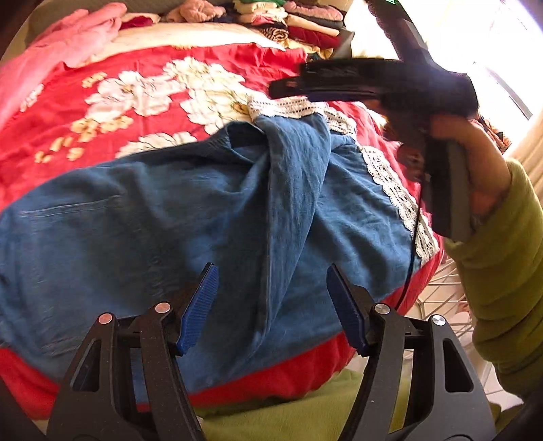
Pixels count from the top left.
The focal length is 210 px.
| shallower of point (279,372) and point (277,113) | Point (279,372). |
| 3D dist point (255,344) to point (277,113) | 26.2cm. |
| lens-to-point (214,101) distance | 26.0cm. |
| closest between point (337,78) and point (314,317) | Point (337,78). |
| point (183,240) depth from viewpoint | 12.4cm. |
| point (255,344) depth from viewpoint | 11.7cm. |
| 3D distance between point (314,317) and point (279,372) | 5.5cm. |
